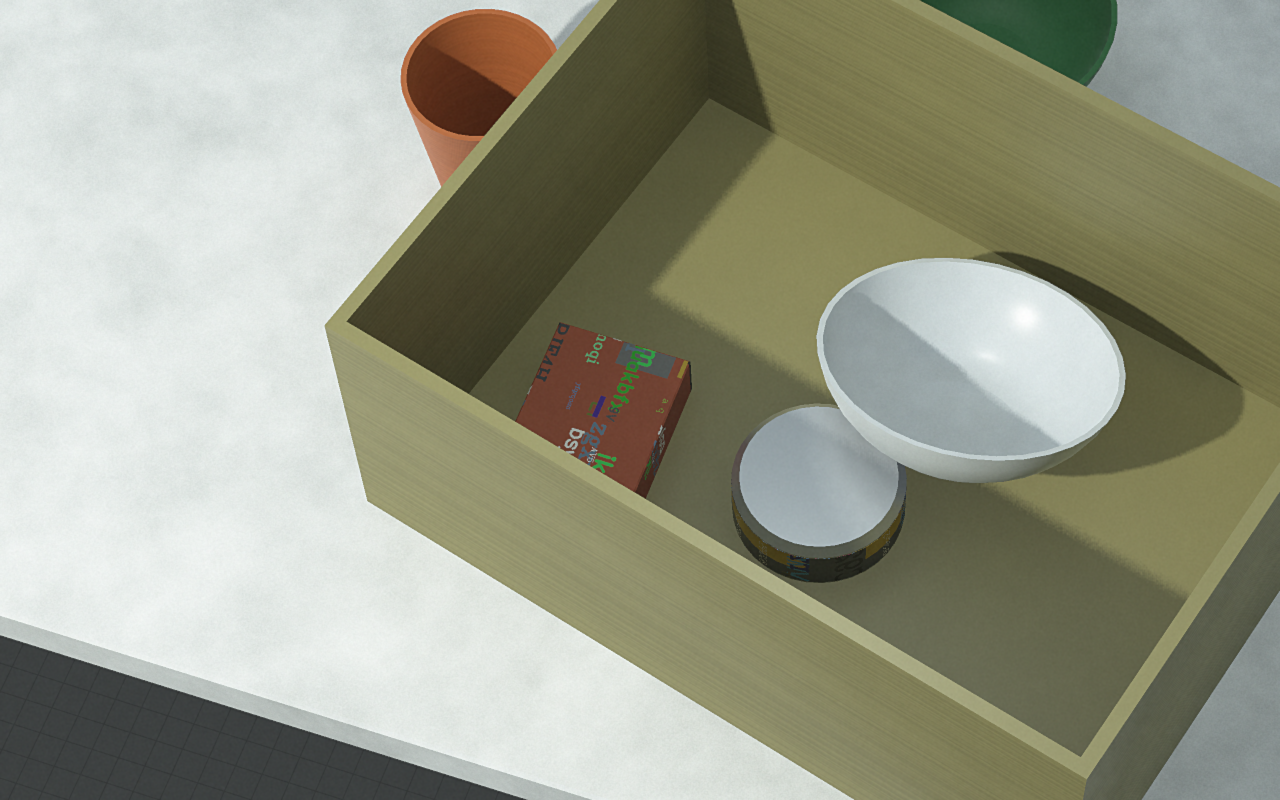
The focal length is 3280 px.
measured depth of the box at (608, 403)	1.62m
depth reading for the can at (816, 496)	1.58m
estimated depth of the bowl at (969, 368)	1.64m
sensor-to-point at (989, 80) distance	1.56m
depth of the point at (321, 218)	1.72m
less depth (the point at (942, 371) vs the point at (107, 774))	The point at (942, 371)
